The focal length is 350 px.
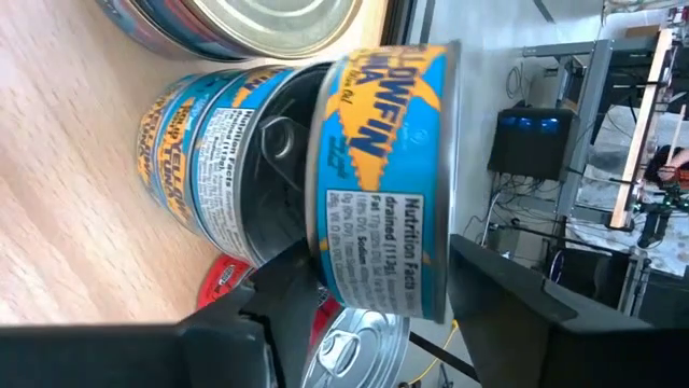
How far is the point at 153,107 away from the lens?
0.163m

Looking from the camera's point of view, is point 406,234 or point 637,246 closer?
point 406,234

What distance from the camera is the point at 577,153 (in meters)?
2.433

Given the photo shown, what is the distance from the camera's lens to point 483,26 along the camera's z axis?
7.102 feet

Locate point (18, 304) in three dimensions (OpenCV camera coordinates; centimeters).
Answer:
(-14.1, 4.9, 15.1)

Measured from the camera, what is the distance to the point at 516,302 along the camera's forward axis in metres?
0.069

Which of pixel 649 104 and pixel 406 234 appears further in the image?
pixel 649 104

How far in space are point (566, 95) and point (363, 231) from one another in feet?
10.593

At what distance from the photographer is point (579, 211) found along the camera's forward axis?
2.649 metres

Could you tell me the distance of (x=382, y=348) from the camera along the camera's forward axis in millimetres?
186

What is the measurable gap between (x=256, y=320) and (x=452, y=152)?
0.179ft

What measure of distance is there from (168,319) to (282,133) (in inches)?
5.87

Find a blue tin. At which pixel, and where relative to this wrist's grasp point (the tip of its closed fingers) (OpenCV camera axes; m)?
[381,178], offset (-0.002, -0.022, -0.026)

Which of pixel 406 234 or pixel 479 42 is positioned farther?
pixel 479 42

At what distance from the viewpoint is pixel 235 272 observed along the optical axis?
19.6 centimetres

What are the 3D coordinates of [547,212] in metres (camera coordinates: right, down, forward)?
(1.586, 0.159, 2.718)

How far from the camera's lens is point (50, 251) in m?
0.155

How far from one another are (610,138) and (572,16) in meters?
1.362
